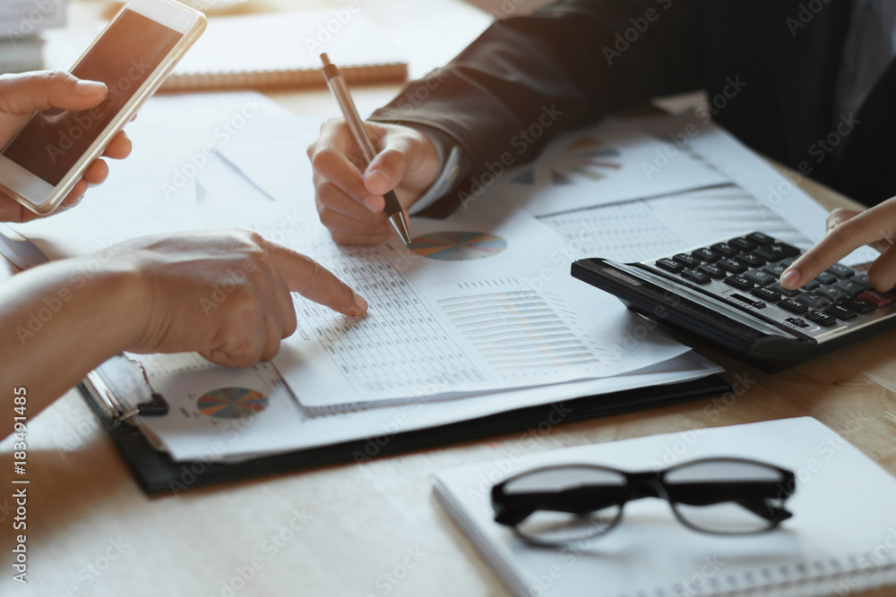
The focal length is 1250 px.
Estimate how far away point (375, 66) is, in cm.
103.7
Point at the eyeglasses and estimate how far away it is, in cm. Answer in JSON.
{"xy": [610, 490], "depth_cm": 49.2}
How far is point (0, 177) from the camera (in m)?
0.684
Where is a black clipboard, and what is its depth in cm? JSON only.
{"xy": [361, 451], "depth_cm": 53.8}
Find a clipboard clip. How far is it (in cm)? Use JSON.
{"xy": [116, 405], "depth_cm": 54.6}
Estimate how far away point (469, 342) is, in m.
0.613
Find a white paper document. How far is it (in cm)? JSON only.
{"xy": [458, 317], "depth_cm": 63.7}
